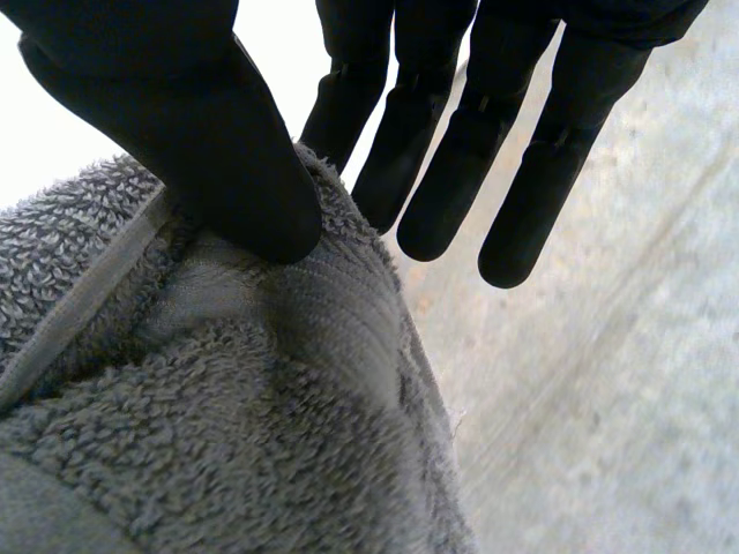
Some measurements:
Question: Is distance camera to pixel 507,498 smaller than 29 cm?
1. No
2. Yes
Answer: 1

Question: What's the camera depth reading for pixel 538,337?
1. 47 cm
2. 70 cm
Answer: 2

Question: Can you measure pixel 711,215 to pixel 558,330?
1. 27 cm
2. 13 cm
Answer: 1

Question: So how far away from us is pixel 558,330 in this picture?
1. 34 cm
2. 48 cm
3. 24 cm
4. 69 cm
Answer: 4

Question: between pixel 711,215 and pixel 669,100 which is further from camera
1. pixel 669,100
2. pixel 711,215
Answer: 1

